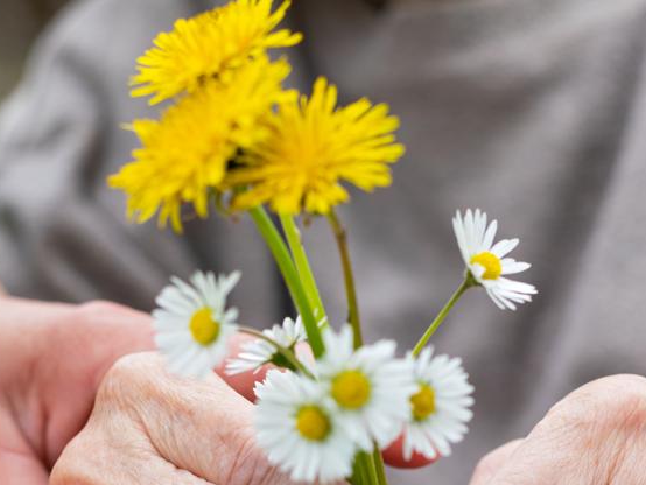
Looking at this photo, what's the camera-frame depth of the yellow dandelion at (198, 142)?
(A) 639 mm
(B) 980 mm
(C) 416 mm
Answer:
C
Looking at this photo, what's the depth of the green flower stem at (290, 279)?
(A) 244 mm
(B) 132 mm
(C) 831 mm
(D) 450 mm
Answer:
D
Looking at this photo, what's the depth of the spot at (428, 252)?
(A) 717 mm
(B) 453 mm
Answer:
A
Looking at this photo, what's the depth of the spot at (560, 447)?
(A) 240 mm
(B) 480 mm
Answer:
B
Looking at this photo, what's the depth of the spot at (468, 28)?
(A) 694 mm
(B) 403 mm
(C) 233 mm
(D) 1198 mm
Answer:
A
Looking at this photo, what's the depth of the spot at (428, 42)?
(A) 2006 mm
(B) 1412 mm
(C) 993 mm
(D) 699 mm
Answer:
D
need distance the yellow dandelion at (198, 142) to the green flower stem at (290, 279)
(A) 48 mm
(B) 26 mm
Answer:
A
